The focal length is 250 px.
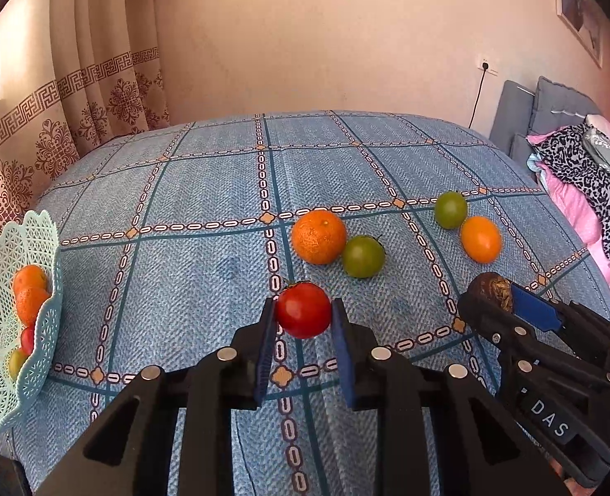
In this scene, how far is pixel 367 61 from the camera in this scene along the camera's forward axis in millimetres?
816

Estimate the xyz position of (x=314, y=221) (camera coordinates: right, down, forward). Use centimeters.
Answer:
(0.6, -1.8, 17.2)

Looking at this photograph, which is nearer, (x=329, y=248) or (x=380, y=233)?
(x=329, y=248)

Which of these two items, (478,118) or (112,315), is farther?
(478,118)

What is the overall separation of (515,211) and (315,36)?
3.048ft

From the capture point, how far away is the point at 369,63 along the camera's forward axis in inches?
32.34

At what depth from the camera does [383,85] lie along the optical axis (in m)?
0.90

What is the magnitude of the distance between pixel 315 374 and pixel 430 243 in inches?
5.69

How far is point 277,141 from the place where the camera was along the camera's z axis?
12.29 inches

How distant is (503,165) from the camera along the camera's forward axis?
0.992ft

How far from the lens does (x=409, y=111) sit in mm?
996

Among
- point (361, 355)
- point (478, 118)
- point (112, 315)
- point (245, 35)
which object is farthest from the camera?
point (478, 118)

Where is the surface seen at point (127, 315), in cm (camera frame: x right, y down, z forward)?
(-12.5, 4.8, 14.3)

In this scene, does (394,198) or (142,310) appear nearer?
(142,310)

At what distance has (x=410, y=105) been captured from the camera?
0.98 meters

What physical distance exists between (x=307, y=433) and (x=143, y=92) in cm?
107.0

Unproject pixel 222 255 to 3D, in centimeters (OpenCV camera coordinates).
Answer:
(-6.3, 0.5, 18.7)

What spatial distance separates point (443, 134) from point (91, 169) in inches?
23.10

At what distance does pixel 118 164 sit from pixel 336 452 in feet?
1.31

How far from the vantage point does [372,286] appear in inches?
6.82

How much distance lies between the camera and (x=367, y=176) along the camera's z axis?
0.26m

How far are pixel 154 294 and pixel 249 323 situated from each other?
0.07 m

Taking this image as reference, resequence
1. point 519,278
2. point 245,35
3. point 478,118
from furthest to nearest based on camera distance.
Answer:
point 478,118, point 245,35, point 519,278
